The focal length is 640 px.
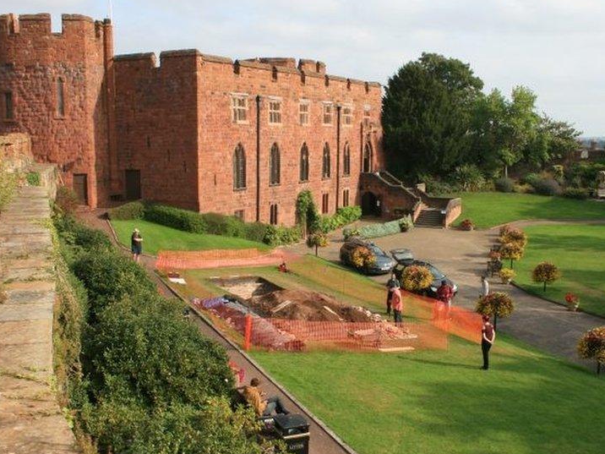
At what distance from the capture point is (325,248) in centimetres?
3723

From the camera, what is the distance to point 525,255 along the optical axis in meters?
35.0

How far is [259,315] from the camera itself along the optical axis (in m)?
19.6

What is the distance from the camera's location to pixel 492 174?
5921cm

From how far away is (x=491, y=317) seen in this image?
22.3 m

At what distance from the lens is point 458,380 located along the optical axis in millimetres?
14833

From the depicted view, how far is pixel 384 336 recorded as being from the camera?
17504mm

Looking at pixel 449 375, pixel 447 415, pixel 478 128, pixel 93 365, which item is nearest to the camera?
pixel 93 365

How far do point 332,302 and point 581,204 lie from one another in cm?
3902

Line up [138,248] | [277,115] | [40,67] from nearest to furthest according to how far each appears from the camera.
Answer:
[138,248] → [40,67] → [277,115]

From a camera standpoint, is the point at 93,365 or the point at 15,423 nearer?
the point at 15,423

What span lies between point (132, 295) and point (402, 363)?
266 inches

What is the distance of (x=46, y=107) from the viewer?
3235 centimetres

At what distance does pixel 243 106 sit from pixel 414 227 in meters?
15.8

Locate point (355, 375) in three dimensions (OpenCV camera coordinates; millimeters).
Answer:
(1196, 3359, 14352)

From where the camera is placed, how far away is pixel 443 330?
63.5 feet

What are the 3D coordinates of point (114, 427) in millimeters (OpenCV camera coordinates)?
(-2493, 2659, 8548)

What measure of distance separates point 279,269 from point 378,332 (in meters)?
10.8

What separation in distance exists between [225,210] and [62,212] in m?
14.2

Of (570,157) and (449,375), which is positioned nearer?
(449,375)

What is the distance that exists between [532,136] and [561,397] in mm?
51244

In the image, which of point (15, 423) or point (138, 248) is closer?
point (15, 423)

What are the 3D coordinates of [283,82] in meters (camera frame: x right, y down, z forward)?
(-1.19, -9.11, 40.16)
